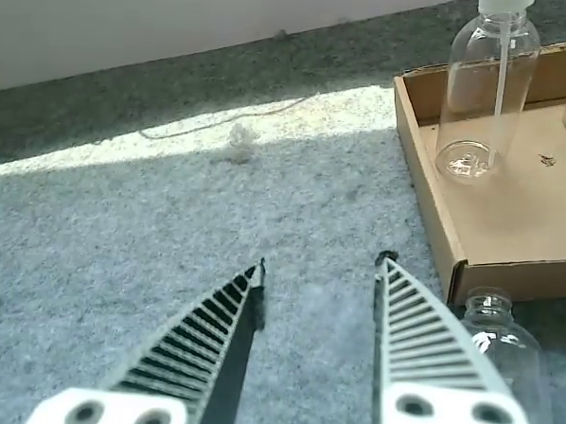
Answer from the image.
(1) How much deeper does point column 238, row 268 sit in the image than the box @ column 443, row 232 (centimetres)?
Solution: 5.7
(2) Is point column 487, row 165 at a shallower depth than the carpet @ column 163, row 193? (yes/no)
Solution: Yes
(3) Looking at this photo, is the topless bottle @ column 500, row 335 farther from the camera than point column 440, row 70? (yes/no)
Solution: No
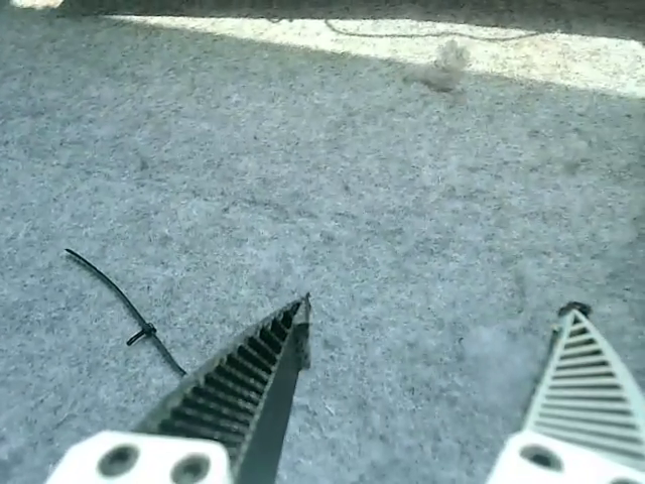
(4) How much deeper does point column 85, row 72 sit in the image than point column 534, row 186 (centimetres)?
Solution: 10.2
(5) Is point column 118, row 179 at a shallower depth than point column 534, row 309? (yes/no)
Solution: No
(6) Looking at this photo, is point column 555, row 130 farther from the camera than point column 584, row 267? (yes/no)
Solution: Yes
